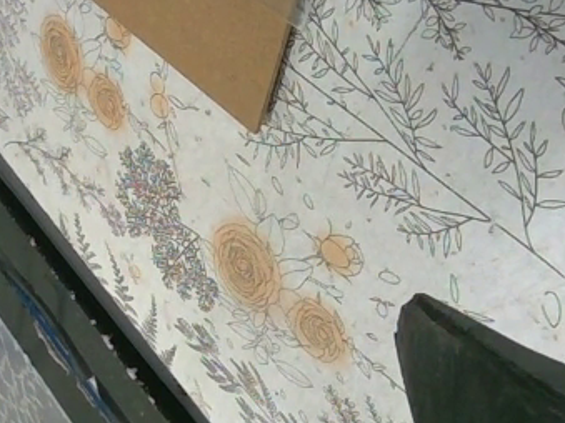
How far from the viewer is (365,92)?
8.99 inches

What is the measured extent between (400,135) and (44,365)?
374 millimetres

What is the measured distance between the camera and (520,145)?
0.654ft

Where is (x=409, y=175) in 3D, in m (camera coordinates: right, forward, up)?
(0.038, 0.228, 0.011)

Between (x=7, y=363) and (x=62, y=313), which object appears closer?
(x=62, y=313)

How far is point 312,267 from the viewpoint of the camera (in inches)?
10.74

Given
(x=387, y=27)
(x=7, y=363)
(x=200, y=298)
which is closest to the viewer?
(x=387, y=27)

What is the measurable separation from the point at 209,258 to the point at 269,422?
0.08 metres

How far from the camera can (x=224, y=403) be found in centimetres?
35.0

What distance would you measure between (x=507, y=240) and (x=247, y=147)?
105mm

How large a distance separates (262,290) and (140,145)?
0.294ft

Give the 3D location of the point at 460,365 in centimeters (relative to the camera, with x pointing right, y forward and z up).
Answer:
(2.7, 11.6, -2.4)

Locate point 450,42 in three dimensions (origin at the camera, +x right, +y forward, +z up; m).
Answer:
(0.045, 0.203, 0.046)

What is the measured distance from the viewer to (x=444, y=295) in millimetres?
234

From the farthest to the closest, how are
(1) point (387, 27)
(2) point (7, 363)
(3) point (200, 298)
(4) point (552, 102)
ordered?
1. (2) point (7, 363)
2. (3) point (200, 298)
3. (1) point (387, 27)
4. (4) point (552, 102)

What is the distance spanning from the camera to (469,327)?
0.399 ft

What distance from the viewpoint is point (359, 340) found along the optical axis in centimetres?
26.9

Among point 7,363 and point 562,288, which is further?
point 7,363

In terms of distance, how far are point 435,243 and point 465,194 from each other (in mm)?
21

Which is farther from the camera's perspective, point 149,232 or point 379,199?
point 149,232

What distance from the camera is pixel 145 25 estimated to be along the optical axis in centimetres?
28.7

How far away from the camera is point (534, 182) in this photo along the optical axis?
20.0cm

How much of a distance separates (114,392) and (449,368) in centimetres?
35.7
